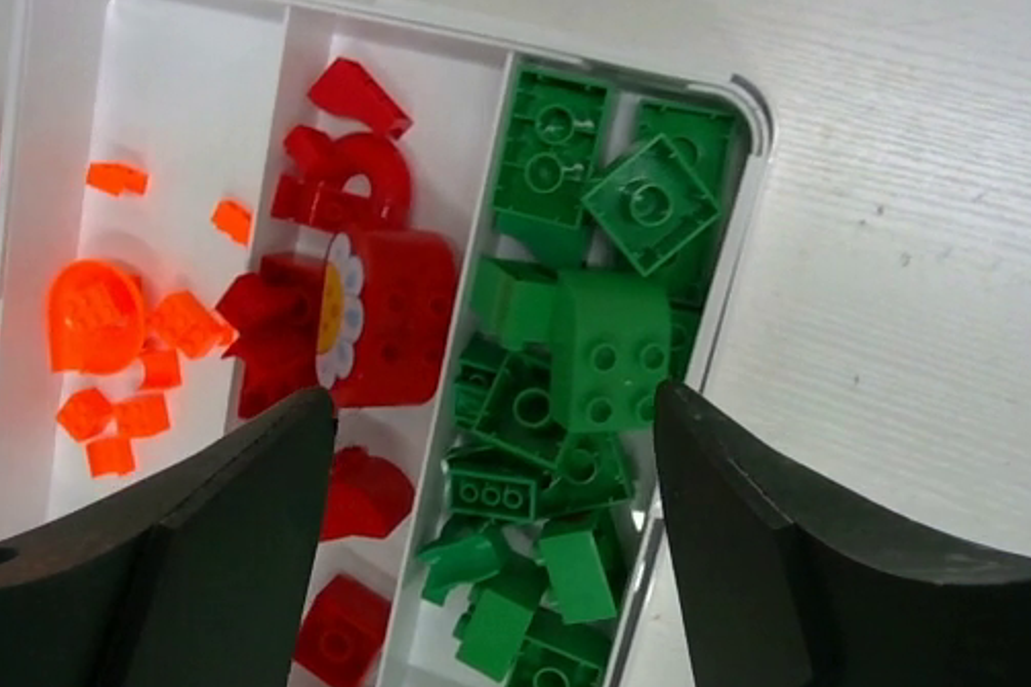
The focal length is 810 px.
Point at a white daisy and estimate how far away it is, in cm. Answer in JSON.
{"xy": [341, 300], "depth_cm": 27.3}
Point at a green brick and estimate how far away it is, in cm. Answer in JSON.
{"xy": [650, 204], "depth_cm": 25.2}
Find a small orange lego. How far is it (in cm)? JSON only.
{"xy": [232, 218], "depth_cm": 31.4}
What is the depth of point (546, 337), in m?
0.257
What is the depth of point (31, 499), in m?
0.354
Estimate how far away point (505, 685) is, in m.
0.293
